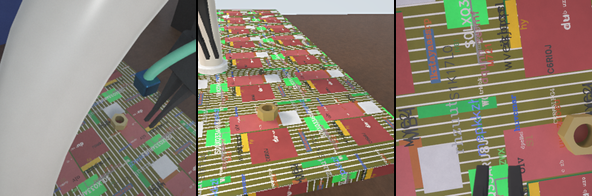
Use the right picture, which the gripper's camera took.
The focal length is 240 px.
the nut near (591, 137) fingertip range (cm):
16.3
